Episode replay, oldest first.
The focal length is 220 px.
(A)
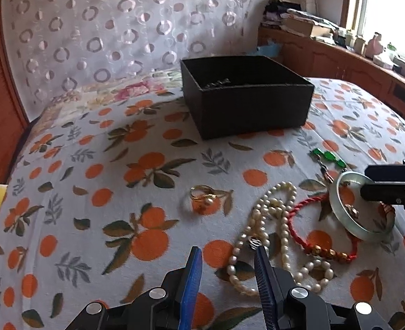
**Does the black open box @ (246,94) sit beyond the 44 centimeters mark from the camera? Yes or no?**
No.

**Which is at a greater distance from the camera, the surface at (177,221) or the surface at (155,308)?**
The surface at (177,221).

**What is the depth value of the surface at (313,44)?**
135.2 centimeters.

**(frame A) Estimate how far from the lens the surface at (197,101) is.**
20.7 centimeters.

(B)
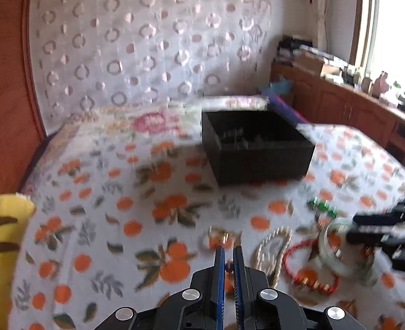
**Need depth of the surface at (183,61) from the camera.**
190.6 centimeters.

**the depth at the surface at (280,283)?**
15.5 centimeters.

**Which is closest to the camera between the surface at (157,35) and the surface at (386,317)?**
The surface at (386,317).

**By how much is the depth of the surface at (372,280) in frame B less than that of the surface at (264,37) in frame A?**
173.7 centimeters.

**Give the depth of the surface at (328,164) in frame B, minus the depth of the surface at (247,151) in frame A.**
10.2 centimeters.

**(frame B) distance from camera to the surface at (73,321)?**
12.3 centimeters.

